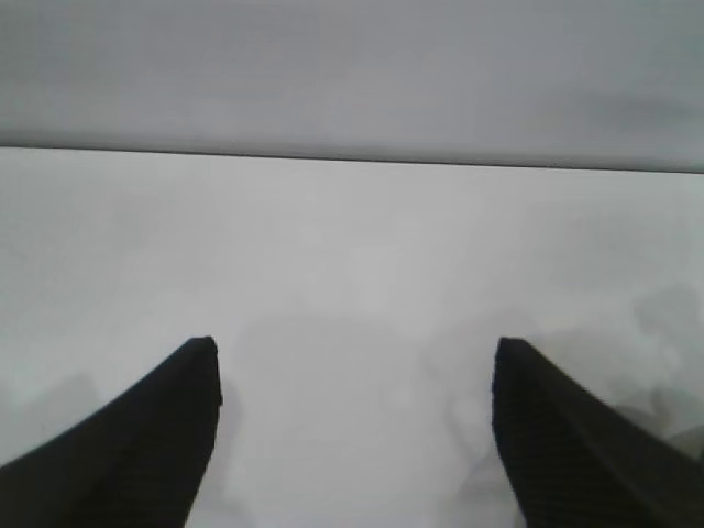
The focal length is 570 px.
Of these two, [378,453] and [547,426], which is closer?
[547,426]

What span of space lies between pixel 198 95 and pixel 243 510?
7.87 inches

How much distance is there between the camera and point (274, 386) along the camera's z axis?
28.6cm

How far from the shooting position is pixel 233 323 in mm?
289

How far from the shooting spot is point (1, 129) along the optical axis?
0.903ft

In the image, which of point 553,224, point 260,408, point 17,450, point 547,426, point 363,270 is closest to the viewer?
point 547,426

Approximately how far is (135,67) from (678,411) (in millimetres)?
434

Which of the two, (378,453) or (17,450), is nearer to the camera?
(17,450)

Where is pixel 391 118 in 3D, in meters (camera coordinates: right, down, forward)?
(0.020, -0.082, 0.357)

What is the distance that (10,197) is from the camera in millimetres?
262

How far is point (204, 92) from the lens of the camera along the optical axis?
0.949ft

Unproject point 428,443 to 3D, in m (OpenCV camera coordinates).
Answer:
(0.038, 0.108, 0.317)

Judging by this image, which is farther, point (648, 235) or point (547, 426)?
point (648, 235)

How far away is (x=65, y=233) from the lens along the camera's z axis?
267 millimetres

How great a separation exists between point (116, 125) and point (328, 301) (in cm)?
14.6

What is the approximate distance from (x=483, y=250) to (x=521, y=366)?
0.307 metres

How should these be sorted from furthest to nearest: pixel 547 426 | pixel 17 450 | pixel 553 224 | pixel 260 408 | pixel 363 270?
pixel 553 224 > pixel 363 270 > pixel 260 408 > pixel 17 450 > pixel 547 426

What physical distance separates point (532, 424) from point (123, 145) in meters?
0.284

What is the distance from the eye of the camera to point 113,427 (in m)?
0.084

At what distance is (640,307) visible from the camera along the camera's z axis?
0.463m

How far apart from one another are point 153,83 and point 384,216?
0.532 feet

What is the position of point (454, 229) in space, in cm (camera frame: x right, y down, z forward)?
(6.7, -1.4, 40.0)

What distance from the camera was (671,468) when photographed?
0.248ft
